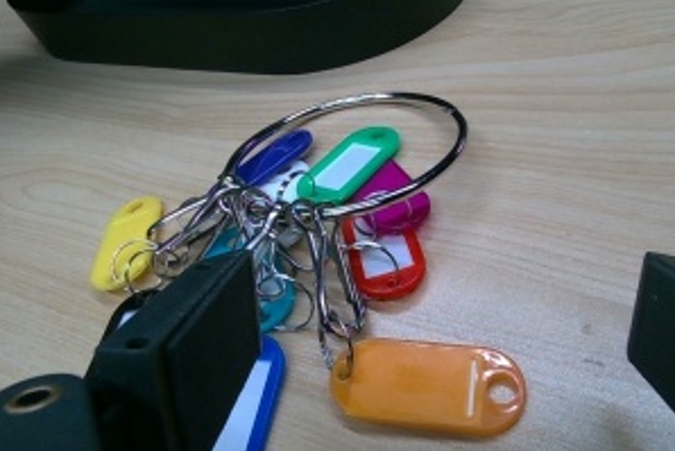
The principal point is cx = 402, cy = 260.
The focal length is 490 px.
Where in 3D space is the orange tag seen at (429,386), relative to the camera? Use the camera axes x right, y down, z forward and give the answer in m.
(0.006, 0.030, 0.119)
